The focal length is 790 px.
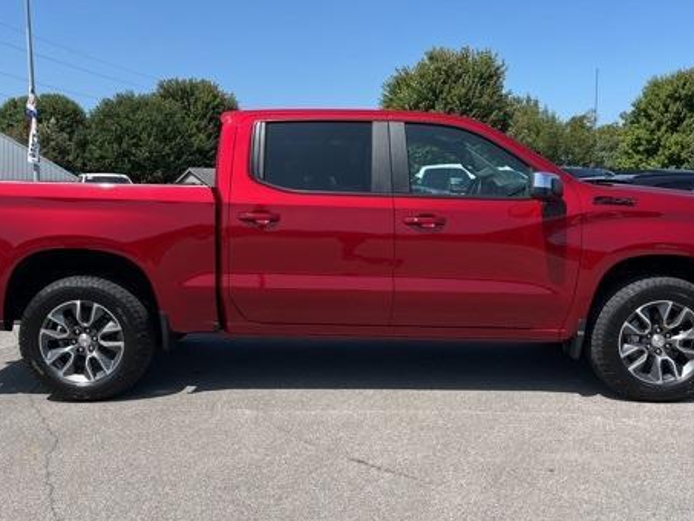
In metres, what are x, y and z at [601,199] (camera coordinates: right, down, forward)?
(1.68, -0.40, 5.25)

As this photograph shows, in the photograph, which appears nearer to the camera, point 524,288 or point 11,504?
point 11,504

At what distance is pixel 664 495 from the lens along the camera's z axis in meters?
3.84

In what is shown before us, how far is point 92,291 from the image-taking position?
5.26 metres

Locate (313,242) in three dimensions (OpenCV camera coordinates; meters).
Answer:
(-0.22, -0.11, 5.17)

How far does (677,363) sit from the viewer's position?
17.7 feet

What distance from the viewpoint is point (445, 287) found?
522cm

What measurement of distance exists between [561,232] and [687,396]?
1440 mm

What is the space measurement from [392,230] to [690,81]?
56.7m

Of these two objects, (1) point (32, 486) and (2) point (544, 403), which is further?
(2) point (544, 403)

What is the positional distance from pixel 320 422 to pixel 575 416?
64.9 inches

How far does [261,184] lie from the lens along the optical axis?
206 inches

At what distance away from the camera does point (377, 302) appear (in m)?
5.23

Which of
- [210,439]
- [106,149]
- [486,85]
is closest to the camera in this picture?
[210,439]

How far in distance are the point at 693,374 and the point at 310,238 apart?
8.99 ft

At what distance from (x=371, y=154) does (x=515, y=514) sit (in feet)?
8.57

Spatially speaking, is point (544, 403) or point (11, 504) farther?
point (544, 403)

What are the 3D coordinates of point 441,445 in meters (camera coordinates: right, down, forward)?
(0.55, 1.06, 4.51)

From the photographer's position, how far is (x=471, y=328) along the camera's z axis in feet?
17.4

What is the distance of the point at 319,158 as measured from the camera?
17.5 ft

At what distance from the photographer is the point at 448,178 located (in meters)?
5.34

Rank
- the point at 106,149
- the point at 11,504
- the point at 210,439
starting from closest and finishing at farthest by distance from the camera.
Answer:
the point at 11,504 → the point at 210,439 → the point at 106,149

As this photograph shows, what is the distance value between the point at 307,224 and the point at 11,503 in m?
2.43
